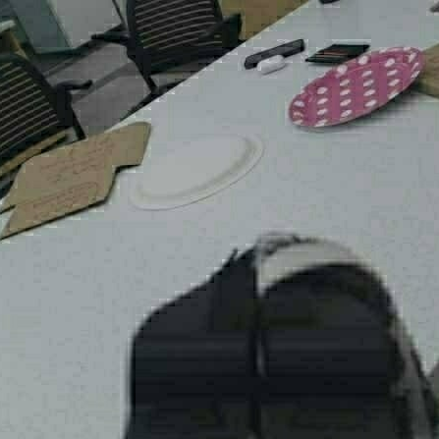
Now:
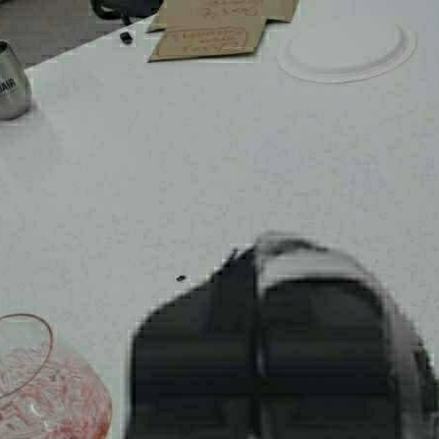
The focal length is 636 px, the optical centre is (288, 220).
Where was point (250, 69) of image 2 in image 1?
[102, 216]
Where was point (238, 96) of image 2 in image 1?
[92, 244]
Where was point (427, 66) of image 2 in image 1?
[277, 161]
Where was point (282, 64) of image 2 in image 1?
[135, 202]
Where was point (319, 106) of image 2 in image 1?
[175, 228]
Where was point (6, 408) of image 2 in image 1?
out of view
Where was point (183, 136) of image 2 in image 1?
[35, 299]
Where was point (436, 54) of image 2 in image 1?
[284, 149]
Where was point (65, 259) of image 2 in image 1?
out of view
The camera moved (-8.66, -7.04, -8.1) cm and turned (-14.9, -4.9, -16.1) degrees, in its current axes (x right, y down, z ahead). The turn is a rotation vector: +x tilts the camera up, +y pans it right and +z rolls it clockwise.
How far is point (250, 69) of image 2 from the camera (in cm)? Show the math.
Same point in image 1: (102, 216)
Lens distortion: small
Without the rotation = (102, 216) rotated by (14.9, 4.9, 16.1) degrees = (184, 4)
Parallax in x = 184 - 250 = -66 px
Pixels from centre = 184 - 288 = -104 px
Depth = (focal length * move right - pixels from centre * move ahead) / parallax = (636 * (-8.66) - (-104) * (-8.1)) / (-66) = (-5507.76 - 842.4) / (-66) = -6350.16 / (-66) = 96.2 cm
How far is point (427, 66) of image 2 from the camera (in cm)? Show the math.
Same point in image 1: (277, 161)
Lens distortion: small
Without the rotation = (277, 161) rotated by (14.9, 4.9, 16.1) degrees = (374, -5)
Parallax in y = -5 - 66 = -71 px
Pixels from centre = -5 - 220 = -225 px
Depth = (focal length * move down - pixels from centre * move ahead) / parallax = (636 * (-7.04) - (-225) * (-8.1)) / (-71) = (-4477.44 - 1822.5) / (-71) = -6299.94 / (-71) = 88.7 cm
